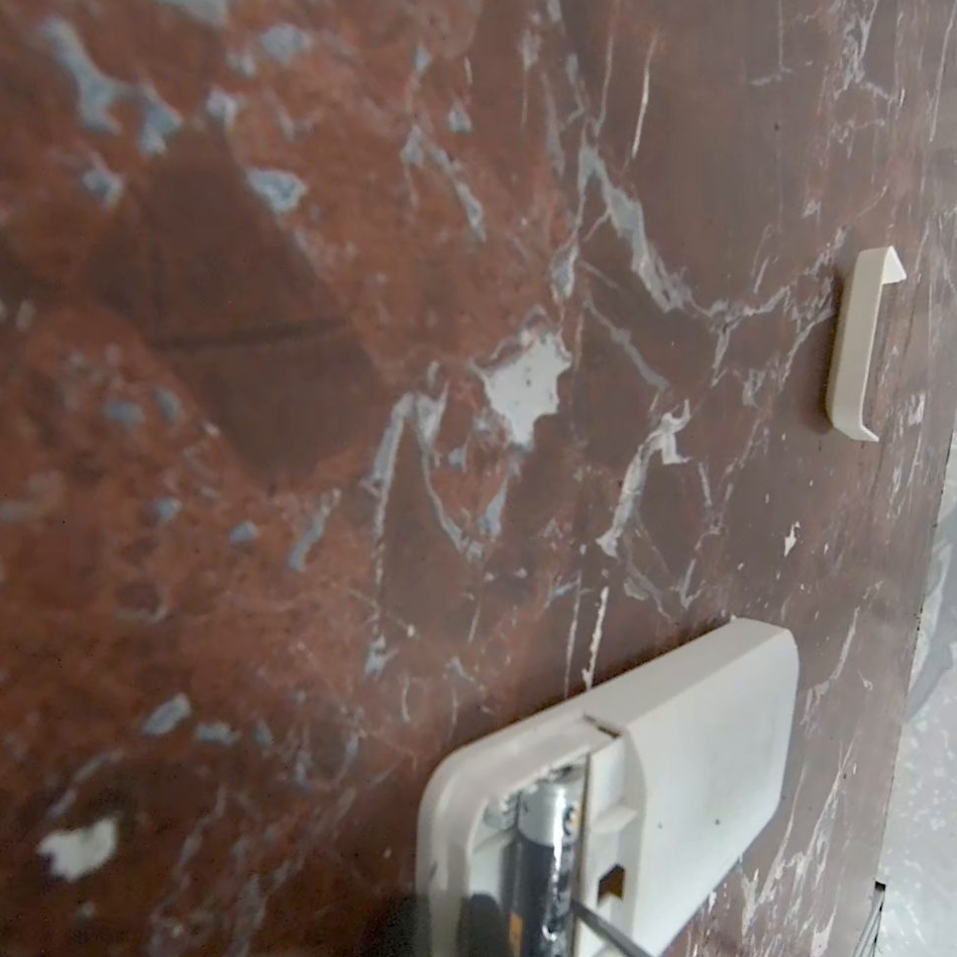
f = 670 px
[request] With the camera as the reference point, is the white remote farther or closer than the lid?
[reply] closer
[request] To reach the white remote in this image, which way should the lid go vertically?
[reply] down
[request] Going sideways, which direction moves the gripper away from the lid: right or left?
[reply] left
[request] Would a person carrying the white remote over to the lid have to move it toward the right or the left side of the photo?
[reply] right
